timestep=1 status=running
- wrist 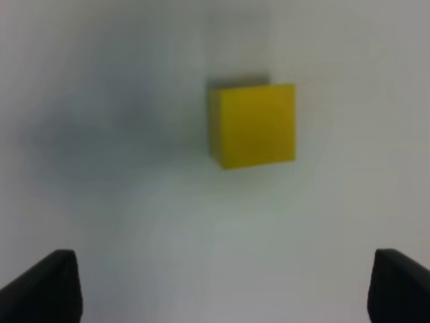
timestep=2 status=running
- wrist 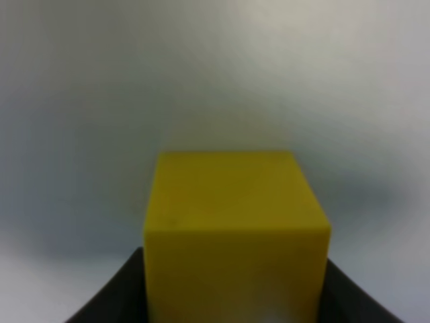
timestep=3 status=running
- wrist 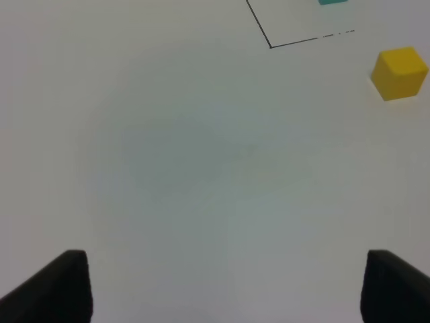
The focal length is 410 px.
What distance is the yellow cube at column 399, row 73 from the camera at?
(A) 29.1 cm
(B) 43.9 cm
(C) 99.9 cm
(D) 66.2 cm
B

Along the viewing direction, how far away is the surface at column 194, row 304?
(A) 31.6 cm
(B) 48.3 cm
A

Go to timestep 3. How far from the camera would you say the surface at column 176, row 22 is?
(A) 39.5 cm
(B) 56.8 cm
B

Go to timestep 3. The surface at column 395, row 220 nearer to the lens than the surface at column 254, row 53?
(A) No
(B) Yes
B

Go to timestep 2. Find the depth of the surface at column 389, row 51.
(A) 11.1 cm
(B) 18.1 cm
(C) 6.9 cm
A

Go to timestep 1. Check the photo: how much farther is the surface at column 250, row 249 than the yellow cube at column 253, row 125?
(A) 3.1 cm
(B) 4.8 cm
B

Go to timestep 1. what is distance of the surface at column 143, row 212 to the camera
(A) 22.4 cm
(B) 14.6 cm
A

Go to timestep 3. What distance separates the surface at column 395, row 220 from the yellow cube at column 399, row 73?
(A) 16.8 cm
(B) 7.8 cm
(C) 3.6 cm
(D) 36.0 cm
A

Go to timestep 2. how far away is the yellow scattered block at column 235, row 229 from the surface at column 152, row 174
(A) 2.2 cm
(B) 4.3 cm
B

